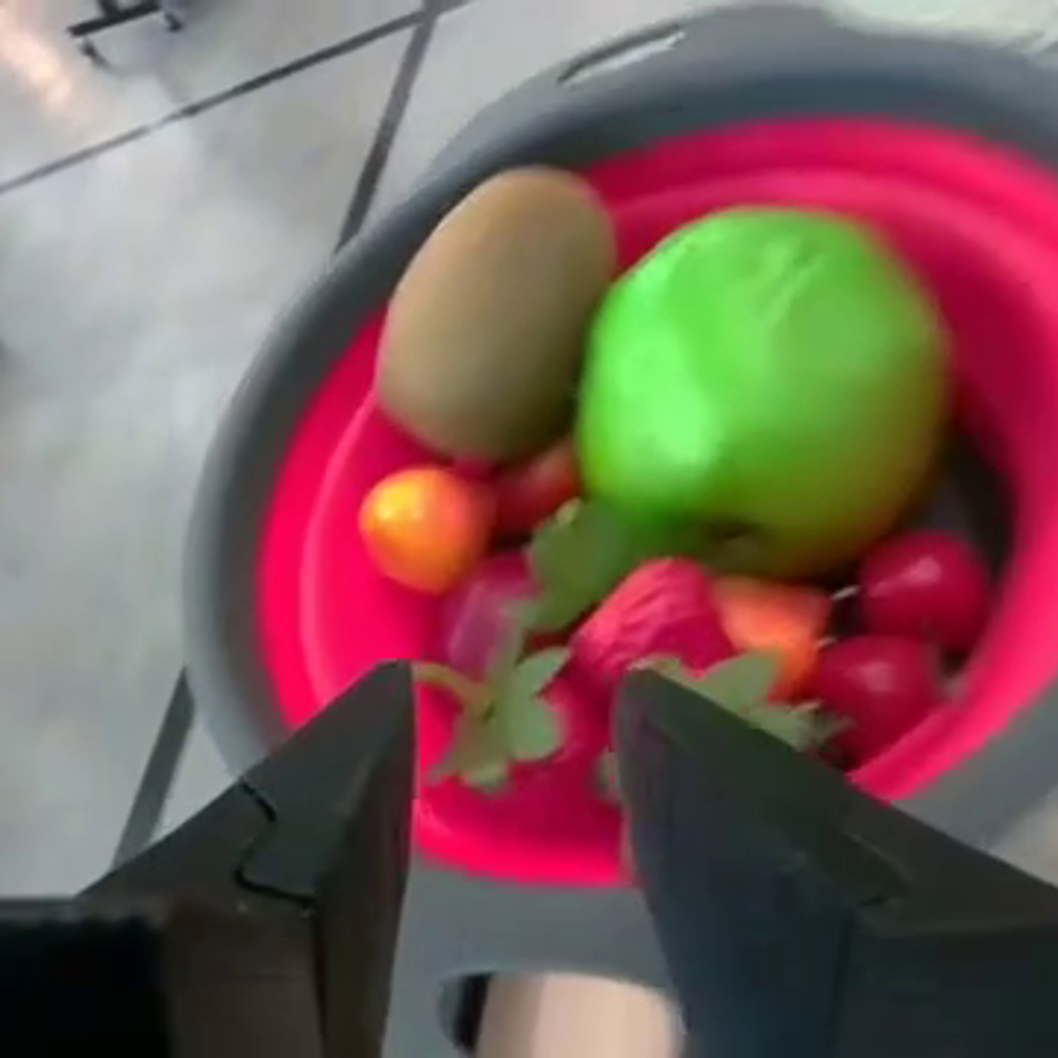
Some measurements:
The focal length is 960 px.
<question>Is it untrue that the orange at (424, 509) is not left of the small red strawberry at (659, 618)?</question>
<answer>yes</answer>
<question>Suppose the dark red fruit at (927, 574) and a cup placed at the exact middle of the image trade positions. Which way does the dark red fruit at (927, 574) travel, right or left?</question>
<answer>left</answer>
<question>If this image were rotated 180 degrees, on which side of the small red strawberry at (659, 618) would the orange at (424, 509) be, left or right?</question>
<answer>right</answer>
